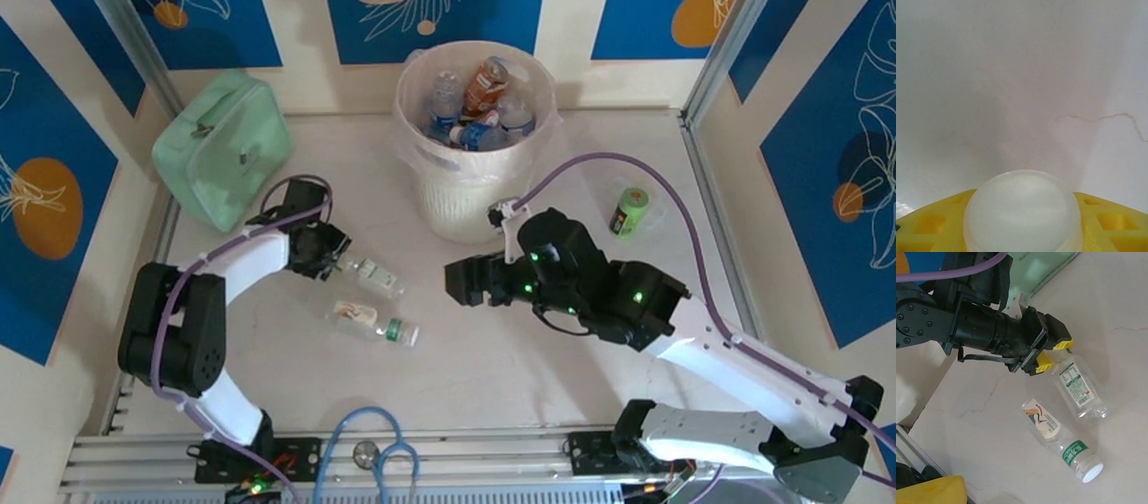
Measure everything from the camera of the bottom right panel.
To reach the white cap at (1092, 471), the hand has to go right.
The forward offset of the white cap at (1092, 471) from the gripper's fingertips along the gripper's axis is 190 millimeters.
